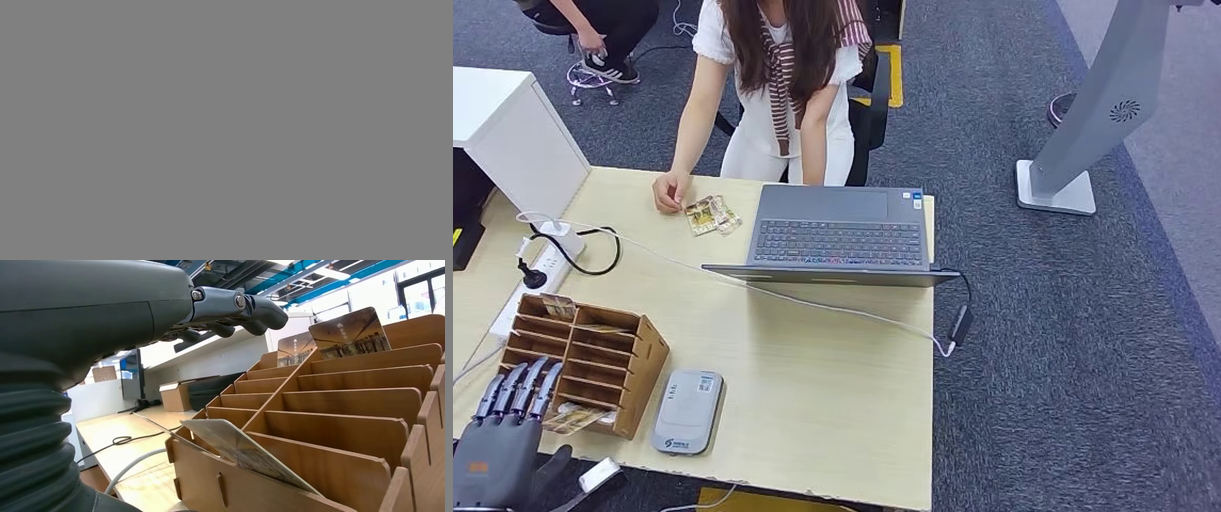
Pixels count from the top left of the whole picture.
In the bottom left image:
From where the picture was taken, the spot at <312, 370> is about 210 millimeters away.
